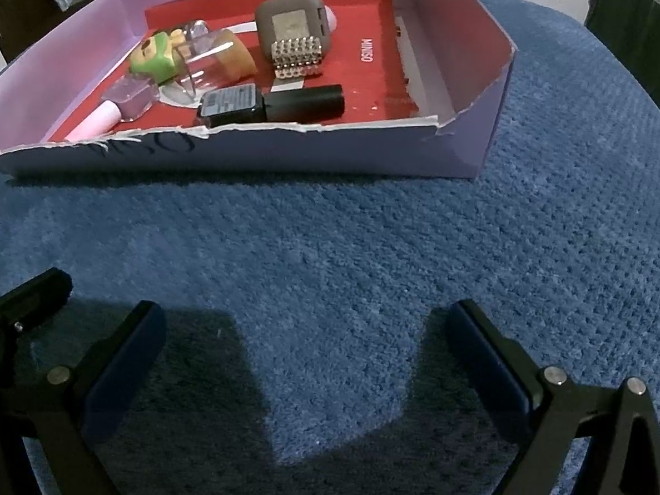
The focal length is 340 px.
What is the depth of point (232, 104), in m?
0.164
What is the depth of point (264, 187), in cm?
15.7
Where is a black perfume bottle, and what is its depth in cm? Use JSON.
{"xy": [237, 104], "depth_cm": 16.2}
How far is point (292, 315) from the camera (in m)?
0.118
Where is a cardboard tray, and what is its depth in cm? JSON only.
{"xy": [457, 57], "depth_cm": 16.5}
